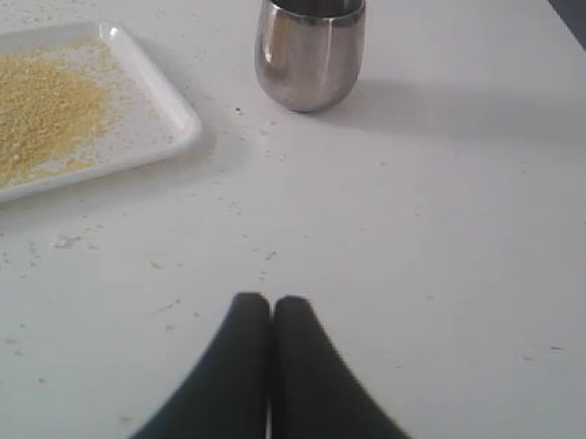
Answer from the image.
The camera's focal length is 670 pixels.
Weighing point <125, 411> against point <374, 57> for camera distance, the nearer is point <125, 411>.
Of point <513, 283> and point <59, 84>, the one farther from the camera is point <59, 84>.
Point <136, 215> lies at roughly 37.6 cm from the camera.
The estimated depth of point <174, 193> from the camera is 39.3 cm.
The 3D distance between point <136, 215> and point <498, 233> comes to 20.4 cm.
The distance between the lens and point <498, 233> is 38.5 cm.
